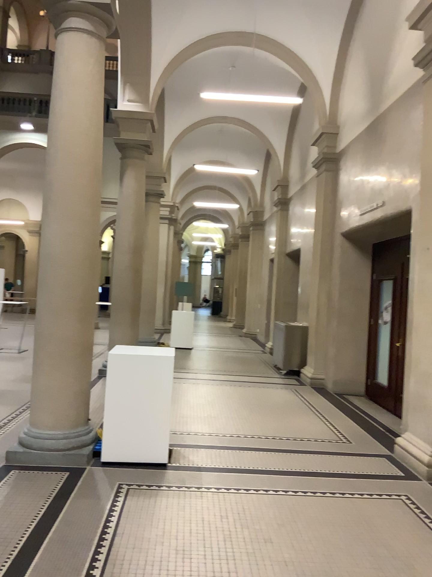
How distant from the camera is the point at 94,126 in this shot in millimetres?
4445

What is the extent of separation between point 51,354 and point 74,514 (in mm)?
1453

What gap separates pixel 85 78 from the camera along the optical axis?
440cm

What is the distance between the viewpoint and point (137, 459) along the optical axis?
432 centimetres

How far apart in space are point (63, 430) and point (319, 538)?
244 centimetres

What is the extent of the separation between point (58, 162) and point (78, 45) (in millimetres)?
1076

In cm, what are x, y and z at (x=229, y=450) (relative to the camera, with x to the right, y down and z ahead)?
(14, 167, 477)

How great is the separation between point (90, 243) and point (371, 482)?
11.0 ft

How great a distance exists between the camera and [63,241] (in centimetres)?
438

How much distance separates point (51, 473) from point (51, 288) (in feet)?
5.16

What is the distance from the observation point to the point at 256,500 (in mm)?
3717

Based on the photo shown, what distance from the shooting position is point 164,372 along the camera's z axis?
438 cm

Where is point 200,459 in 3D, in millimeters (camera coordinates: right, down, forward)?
(-139, 1653, 4480)

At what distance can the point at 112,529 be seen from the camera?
3.16 metres

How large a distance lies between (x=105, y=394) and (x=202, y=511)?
142cm

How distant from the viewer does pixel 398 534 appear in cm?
332

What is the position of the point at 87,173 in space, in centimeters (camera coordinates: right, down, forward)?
(-118, -101, 445)

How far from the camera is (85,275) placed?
452cm
